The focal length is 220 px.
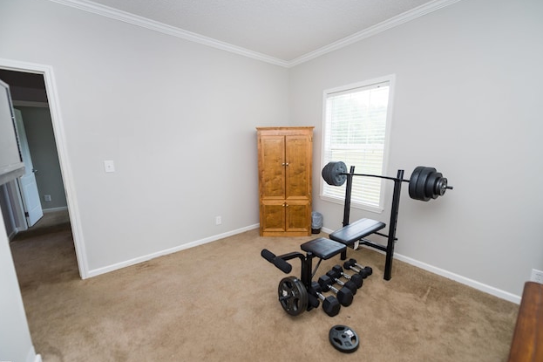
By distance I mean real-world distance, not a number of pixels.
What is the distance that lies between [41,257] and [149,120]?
7.31 feet

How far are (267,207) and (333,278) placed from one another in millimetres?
1428

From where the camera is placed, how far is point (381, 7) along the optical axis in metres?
2.15

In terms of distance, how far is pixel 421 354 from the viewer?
1.45 m

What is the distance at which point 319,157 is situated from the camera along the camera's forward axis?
11.2ft

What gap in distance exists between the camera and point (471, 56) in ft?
6.35

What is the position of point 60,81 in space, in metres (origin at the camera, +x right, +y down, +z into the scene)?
(-1.94, -0.91, 2.06)

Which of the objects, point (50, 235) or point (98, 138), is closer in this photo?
point (98, 138)

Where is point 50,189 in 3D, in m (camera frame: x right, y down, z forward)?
(-4.73, 0.19, 4.77)

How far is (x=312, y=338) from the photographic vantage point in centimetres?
158

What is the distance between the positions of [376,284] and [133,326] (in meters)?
2.16

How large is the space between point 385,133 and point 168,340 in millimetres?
2857

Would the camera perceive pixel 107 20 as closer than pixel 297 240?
Yes

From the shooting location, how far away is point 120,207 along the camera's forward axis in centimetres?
247

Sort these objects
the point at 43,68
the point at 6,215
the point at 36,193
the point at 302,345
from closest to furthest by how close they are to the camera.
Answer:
the point at 302,345, the point at 43,68, the point at 6,215, the point at 36,193

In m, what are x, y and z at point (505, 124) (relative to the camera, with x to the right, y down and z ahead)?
(1.95, -0.47, 1.83)

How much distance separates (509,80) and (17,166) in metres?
3.69

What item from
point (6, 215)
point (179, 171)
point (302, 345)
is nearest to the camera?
point (302, 345)

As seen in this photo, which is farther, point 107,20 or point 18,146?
point 107,20

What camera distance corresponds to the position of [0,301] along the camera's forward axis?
3.73 ft

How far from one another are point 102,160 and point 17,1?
4.53ft

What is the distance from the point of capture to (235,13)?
223cm

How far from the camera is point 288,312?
5.75ft
